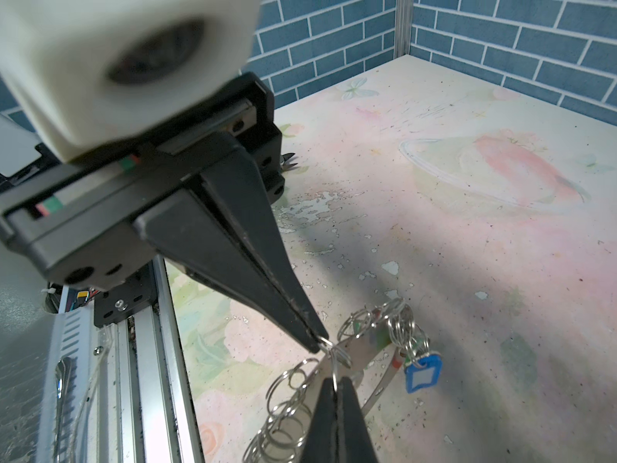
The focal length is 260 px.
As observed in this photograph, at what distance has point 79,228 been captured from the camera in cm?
7.9

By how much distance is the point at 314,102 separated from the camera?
62.7cm

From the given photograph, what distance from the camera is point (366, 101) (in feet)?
1.911

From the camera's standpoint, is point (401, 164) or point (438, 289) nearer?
point (438, 289)

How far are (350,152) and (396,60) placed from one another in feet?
1.343

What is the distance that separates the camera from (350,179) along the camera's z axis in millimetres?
425

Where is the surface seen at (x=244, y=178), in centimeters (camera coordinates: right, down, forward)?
(-2.2, -1.8, 9.7)

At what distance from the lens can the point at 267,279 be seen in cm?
10.1

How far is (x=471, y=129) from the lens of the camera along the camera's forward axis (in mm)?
450

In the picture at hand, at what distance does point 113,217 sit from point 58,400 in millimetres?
335

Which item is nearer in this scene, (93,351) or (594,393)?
(594,393)

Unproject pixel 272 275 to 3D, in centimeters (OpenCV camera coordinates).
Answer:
(-1.3, 1.6, 10.2)

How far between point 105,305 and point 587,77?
813 millimetres

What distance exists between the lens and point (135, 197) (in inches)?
3.36

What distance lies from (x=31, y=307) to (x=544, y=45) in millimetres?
914

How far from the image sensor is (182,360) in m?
0.300

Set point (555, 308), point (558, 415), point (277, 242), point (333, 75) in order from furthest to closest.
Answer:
1. point (333, 75)
2. point (555, 308)
3. point (558, 415)
4. point (277, 242)
